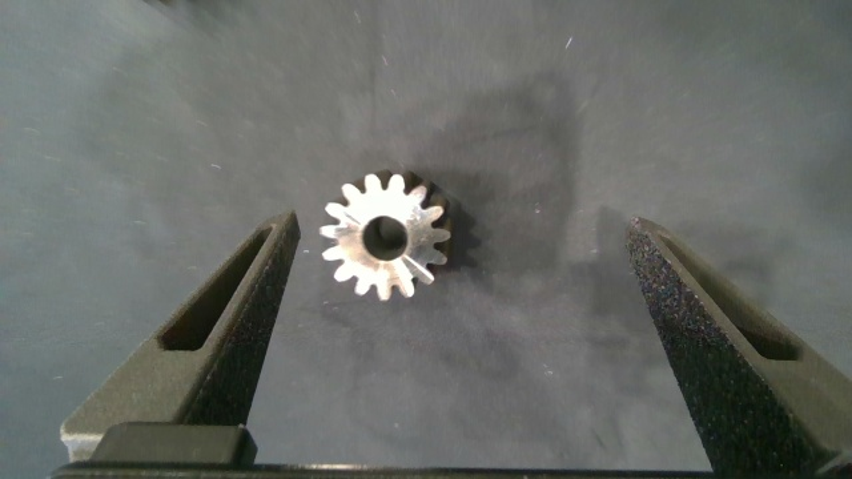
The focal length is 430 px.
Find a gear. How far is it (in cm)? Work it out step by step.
Pixel: (386, 237)
Edges: (378, 177), (391, 287)
Apparent span = √((391 − 378)² + (287 − 177)²) = 111 px
Real span ≈ 3.6 cm
Depth = focal length × real span ÷ apparent span = 430 × 3.6 ÷ 111 = 13.9 cm
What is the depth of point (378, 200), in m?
0.13
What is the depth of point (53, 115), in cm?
16.1
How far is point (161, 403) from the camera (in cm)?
6.6
